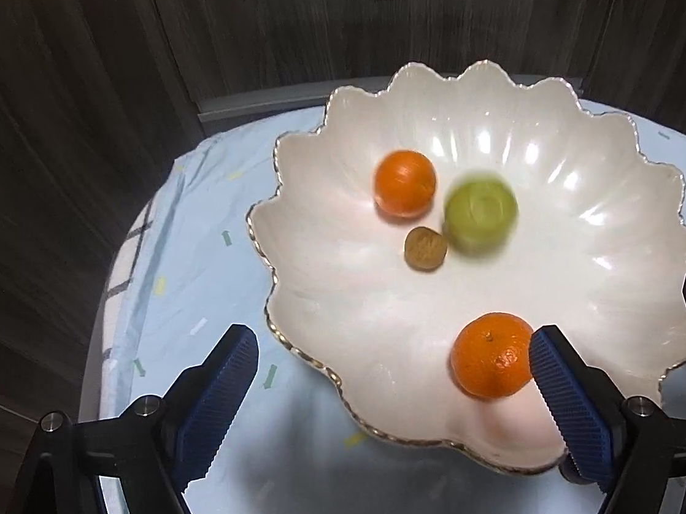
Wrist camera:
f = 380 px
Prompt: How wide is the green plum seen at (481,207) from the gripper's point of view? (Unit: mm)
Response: 44 mm.

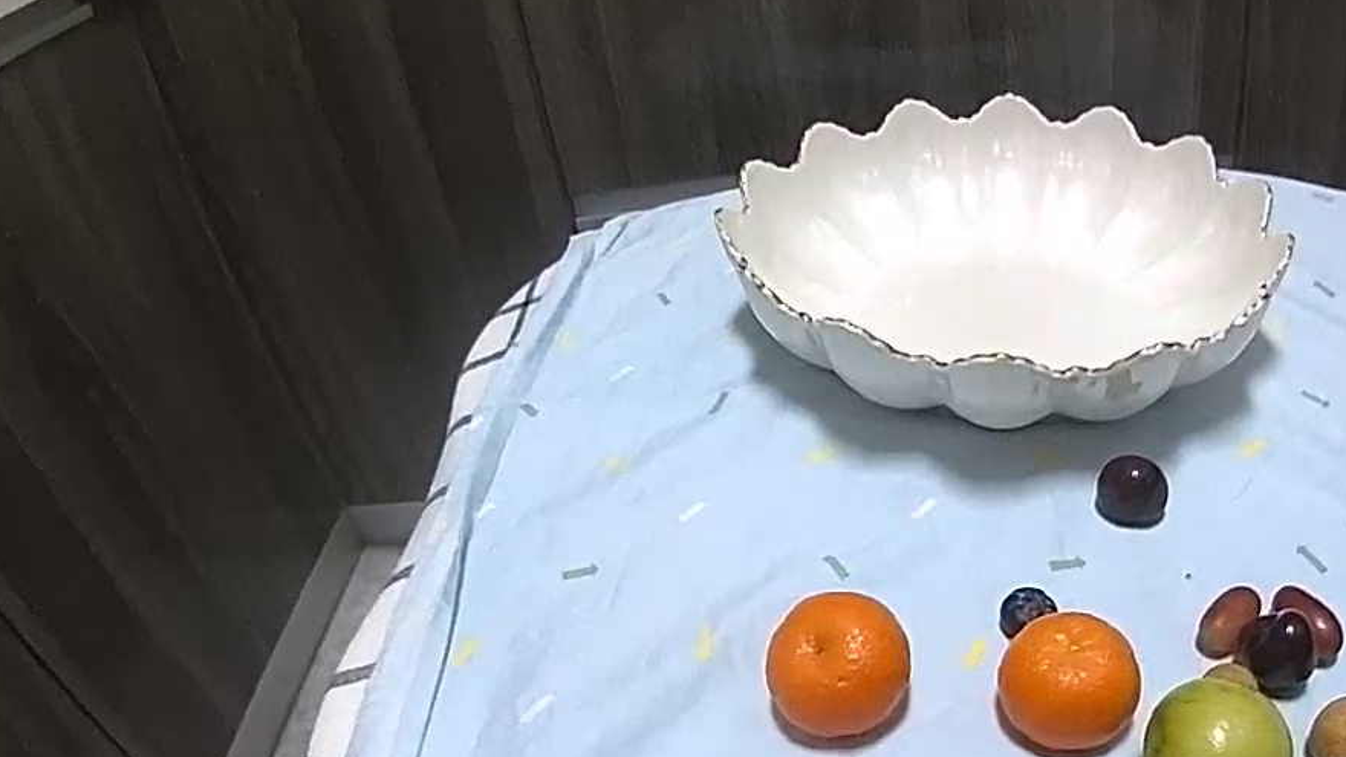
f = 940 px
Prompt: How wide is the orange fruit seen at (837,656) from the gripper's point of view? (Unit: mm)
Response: 45 mm.

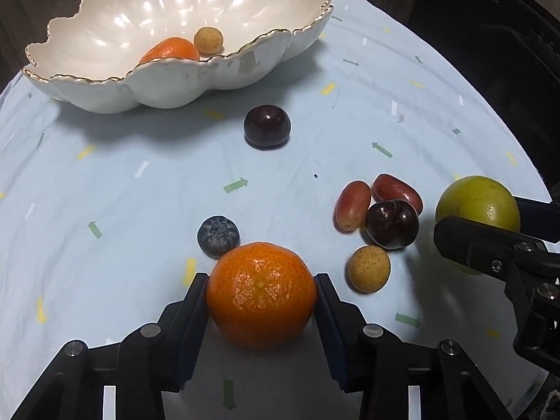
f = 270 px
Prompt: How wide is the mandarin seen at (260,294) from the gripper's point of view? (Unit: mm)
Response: 42 mm.

